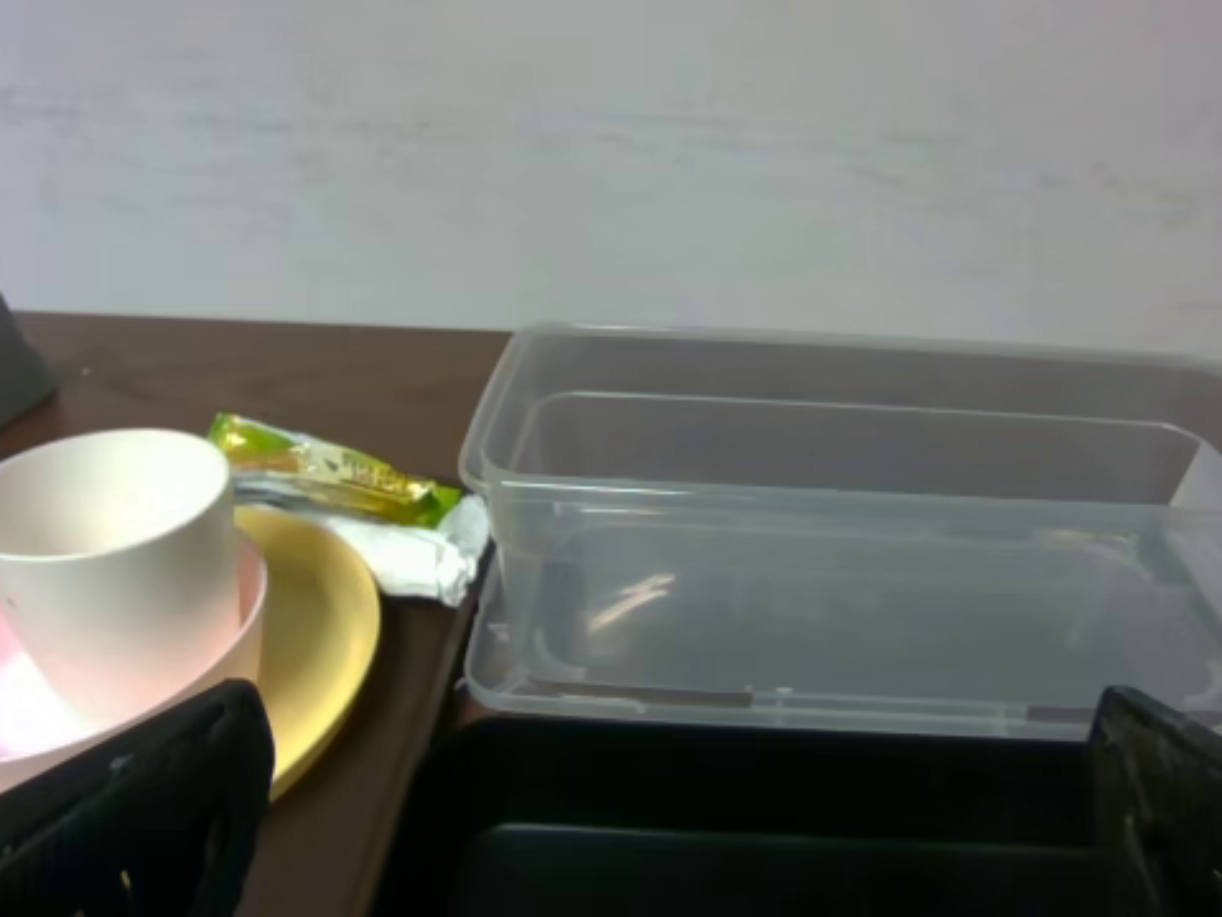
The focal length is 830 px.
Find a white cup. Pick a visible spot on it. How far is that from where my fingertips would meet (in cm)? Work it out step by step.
Where the fingertips would meet: at (665, 758), depth ~ 9.5 cm
White cup: at (123, 571), depth ~ 23.7 cm
Forward = object depth - fingertip depth = 23.7 - 9.5 = 14.2 cm
Right of the fingertips ~ -15.7 cm
Down from the fingertips ~ -0.1 cm
Total distance = sqrt(forward**2 + right**2 + down**2) = sqrt(14.2**2 + (-15.7)**2 + (-0.1)**2) = 21.2 cm
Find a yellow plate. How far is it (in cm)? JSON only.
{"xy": [322, 638], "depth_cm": 31.2}
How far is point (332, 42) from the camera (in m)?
0.518
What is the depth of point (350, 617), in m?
0.317
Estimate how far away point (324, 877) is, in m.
0.247
